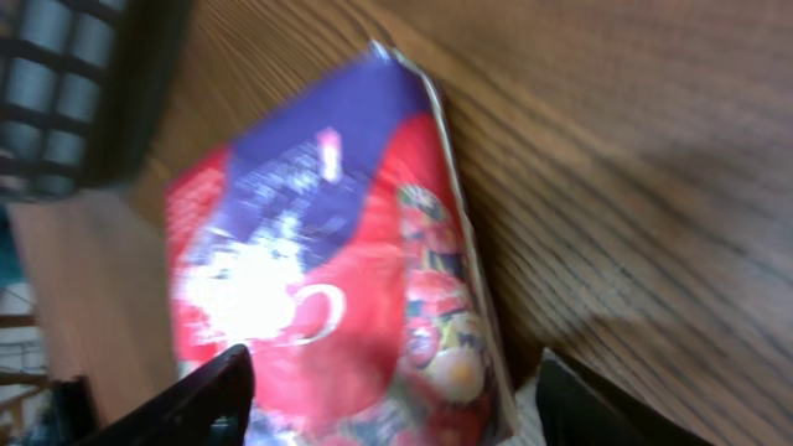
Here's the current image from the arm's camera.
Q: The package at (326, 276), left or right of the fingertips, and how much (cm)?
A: 1.8 cm left
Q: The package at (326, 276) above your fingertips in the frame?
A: Yes
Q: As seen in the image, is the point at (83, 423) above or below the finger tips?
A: Below
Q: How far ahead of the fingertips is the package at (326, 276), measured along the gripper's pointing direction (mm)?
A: About 23 mm
